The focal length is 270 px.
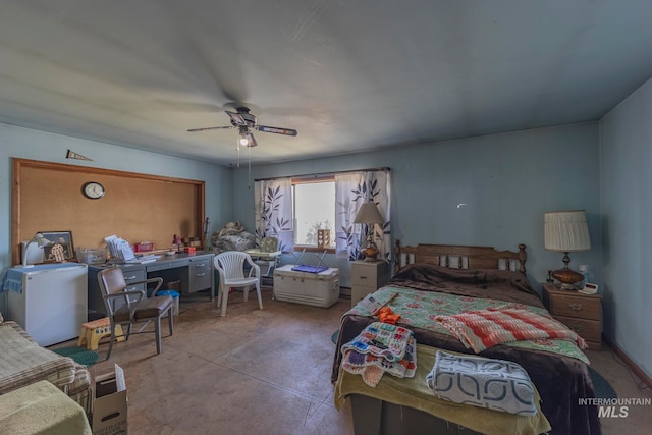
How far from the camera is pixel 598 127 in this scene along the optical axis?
2.99 meters

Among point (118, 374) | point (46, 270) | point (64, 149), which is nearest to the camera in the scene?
point (118, 374)

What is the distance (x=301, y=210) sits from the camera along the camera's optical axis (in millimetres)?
5020

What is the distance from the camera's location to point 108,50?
5.54ft

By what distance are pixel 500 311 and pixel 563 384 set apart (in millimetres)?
702

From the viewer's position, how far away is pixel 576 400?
1.50 metres

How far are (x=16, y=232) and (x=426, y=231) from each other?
4.95 m

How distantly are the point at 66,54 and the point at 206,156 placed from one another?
2964 millimetres

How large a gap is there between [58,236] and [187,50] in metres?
3.28

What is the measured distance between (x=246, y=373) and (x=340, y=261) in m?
2.47

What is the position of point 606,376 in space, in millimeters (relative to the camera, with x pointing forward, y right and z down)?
(2258, 2318, 1313)

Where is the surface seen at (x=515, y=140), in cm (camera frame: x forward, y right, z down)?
(335, 233, -95)

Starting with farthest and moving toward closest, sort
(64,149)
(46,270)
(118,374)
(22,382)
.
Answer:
(64,149), (46,270), (118,374), (22,382)

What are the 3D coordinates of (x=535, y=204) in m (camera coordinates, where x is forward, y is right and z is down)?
(3.27, 2.50, -0.16)

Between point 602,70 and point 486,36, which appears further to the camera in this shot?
point 602,70

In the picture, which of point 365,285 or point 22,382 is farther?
point 365,285

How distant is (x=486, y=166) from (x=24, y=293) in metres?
5.32

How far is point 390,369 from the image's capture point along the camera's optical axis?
4.99 feet

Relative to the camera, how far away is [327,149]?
13.8 feet

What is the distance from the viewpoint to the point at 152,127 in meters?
3.15

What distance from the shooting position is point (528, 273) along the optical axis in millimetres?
3285

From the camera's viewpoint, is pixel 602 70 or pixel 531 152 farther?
pixel 531 152

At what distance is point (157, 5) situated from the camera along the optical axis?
1.33 meters
